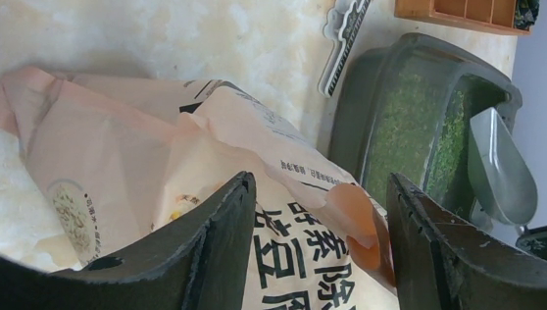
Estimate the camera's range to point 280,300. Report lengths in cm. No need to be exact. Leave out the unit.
22
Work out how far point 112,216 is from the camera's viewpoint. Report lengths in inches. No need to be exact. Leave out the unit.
9
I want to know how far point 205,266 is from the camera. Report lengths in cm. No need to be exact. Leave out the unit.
9
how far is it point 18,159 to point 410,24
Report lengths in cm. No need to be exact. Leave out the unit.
44
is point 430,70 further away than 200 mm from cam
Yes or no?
Yes
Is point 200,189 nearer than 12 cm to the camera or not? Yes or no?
No
